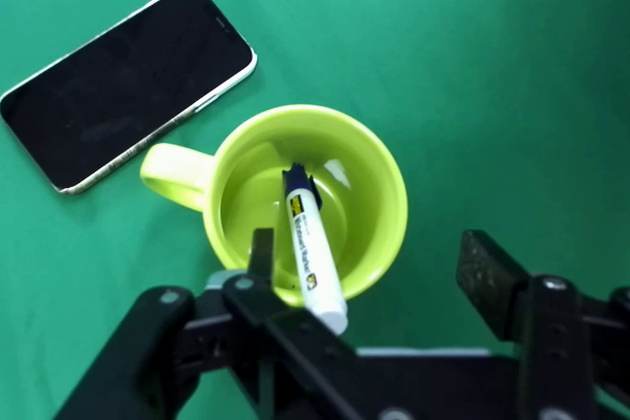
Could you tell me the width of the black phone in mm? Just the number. 75
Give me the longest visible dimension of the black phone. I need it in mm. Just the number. 146
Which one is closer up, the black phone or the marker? marker
